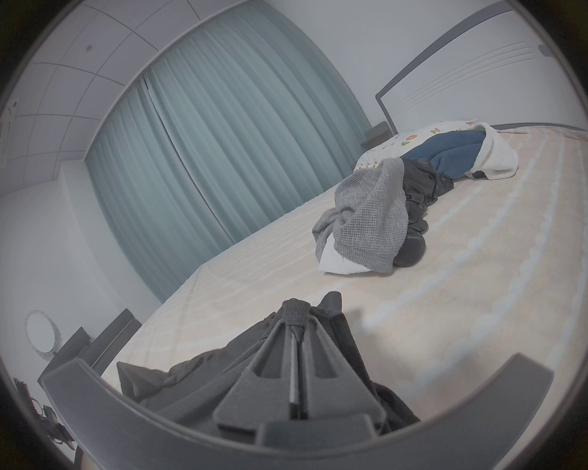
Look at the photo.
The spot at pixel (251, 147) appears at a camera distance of 1.26 m.
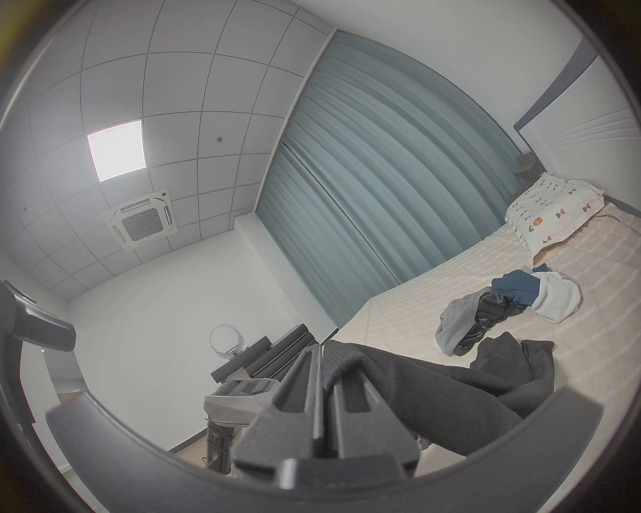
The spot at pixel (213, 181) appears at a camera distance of 2.13 m.
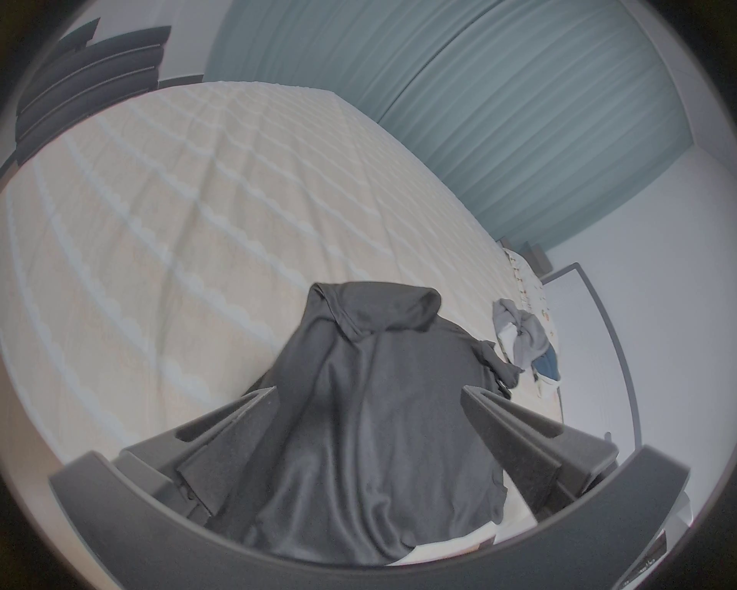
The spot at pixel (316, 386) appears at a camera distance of 0.18 m.
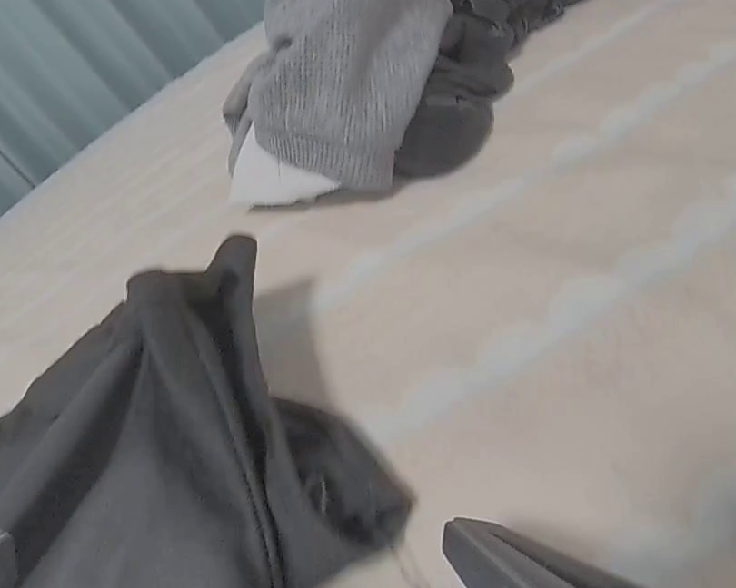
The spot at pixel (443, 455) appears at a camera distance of 0.15 m.
